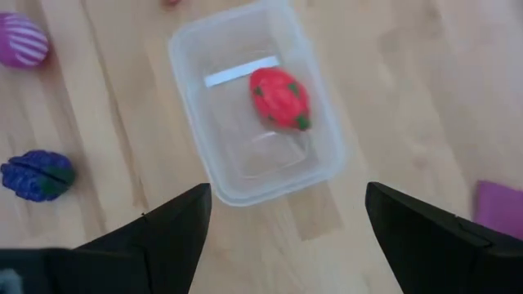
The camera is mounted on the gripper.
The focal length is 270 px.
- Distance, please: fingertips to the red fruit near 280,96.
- 14.5 centimeters
